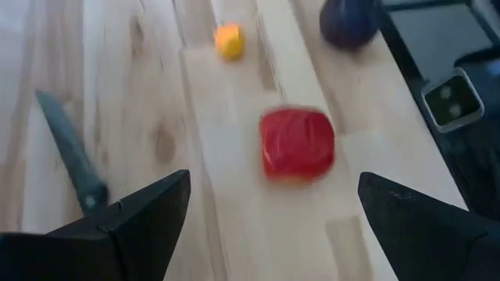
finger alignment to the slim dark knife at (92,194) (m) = 0.130 to the left, then 0.046 down
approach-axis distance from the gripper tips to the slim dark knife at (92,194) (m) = 0.067
